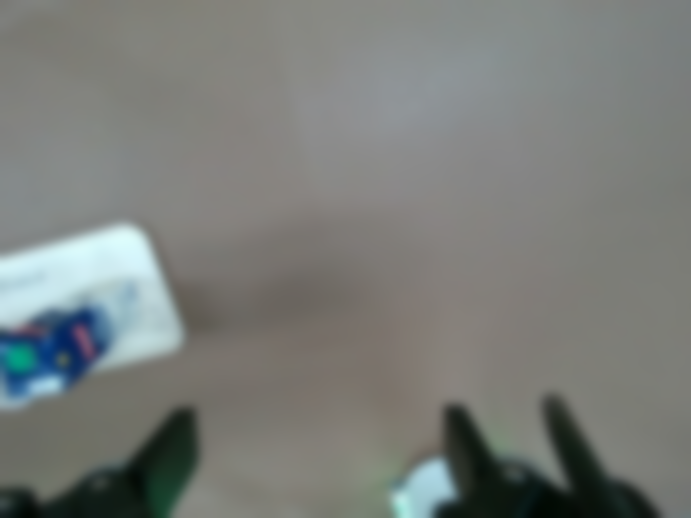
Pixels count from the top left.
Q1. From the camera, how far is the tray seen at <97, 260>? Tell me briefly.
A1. That's 661 millimeters.

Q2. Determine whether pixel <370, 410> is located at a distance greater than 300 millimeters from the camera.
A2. yes

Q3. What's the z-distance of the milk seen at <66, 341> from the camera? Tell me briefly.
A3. Depth: 511 millimeters.

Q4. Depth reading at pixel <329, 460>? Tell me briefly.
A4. That's 756 millimeters.

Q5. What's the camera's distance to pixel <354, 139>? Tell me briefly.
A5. Looks like 612 millimeters.

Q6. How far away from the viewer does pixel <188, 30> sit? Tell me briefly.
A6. It's about 577 millimeters away.

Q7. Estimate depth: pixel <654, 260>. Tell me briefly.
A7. I'd estimate 652 millimeters.

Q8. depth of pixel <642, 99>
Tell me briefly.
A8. Roughly 593 millimeters from the viewpoint.

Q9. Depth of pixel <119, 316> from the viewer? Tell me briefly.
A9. Approximately 610 millimeters.

